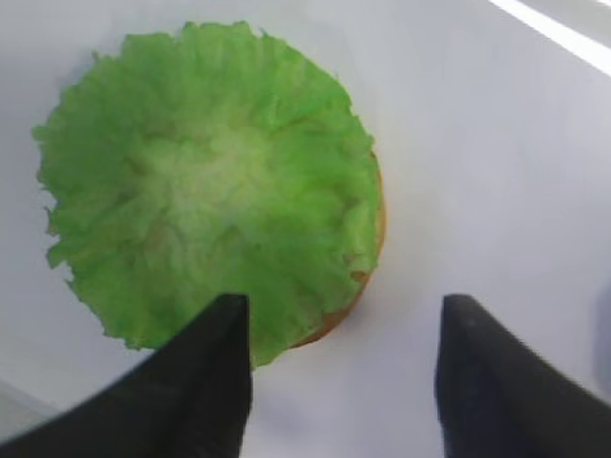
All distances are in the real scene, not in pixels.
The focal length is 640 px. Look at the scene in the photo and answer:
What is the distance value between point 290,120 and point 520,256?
95 mm

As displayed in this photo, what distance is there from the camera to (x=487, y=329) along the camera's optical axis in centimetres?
10.1

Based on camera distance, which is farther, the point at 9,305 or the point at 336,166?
the point at 9,305

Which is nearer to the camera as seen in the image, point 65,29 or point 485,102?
point 485,102

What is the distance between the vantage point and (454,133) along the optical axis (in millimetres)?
220

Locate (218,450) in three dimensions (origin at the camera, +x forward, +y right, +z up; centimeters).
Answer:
(10.2, -1.3, -3.4)

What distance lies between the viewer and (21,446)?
70 mm

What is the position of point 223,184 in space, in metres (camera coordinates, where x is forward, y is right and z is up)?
(0.218, -0.028, 0.015)

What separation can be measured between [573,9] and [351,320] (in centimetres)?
13.3

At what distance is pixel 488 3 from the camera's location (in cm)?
20.9

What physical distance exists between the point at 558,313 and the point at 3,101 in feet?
0.721

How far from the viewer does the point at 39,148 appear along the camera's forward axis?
225mm

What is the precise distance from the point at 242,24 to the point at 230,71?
0.016 m

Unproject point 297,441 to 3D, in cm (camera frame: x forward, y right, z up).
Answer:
(25.3, -0.3, -8.3)

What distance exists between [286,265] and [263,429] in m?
0.077

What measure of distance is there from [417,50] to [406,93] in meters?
0.015

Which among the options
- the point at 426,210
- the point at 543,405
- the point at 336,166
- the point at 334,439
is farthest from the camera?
the point at 334,439

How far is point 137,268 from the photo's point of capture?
0.752ft

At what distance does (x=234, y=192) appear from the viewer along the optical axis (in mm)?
218

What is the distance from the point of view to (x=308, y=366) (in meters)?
0.246

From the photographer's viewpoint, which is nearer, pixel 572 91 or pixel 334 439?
pixel 572 91

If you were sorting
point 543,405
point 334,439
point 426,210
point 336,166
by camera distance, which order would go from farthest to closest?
point 334,439 > point 426,210 > point 336,166 > point 543,405

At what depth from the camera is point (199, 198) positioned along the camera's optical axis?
22.1 centimetres
